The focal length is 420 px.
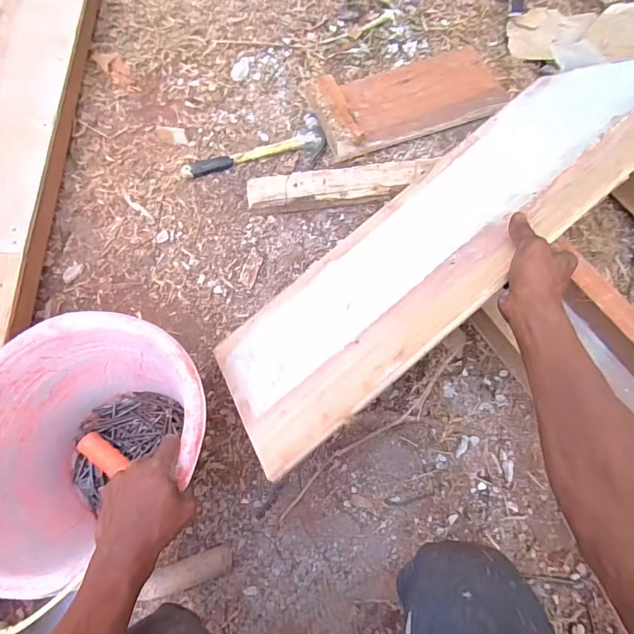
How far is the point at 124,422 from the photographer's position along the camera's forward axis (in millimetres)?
627

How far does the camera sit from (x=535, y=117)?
2.011ft

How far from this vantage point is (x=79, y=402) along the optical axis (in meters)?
0.601

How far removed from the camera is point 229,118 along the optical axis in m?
0.831

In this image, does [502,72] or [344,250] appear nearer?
[344,250]

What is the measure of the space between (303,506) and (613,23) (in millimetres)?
1129

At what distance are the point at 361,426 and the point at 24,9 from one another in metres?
1.006

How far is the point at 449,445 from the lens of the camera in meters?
0.606

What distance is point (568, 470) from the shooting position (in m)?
0.328

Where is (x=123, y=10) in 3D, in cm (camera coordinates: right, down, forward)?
(-43.3, -68.7, 93.6)

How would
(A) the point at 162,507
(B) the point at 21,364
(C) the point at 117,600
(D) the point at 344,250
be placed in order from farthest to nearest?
1. (D) the point at 344,250
2. (B) the point at 21,364
3. (A) the point at 162,507
4. (C) the point at 117,600

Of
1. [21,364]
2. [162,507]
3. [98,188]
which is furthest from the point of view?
[98,188]

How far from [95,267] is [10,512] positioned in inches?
15.78

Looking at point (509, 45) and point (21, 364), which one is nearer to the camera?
point (21, 364)

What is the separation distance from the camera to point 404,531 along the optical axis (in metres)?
0.570

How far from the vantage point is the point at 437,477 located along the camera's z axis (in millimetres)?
594

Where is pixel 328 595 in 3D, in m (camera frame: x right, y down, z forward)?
(0.015, 0.366, 0.547)

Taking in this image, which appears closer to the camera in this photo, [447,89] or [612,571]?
[612,571]

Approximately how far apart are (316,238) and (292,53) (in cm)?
44.4

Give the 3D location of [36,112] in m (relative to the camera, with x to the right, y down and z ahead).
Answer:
(-0.486, -0.354, 0.723)

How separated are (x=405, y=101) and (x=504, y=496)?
72.3 centimetres

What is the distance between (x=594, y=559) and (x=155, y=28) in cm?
116.1

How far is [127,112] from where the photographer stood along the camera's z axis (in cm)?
85.1
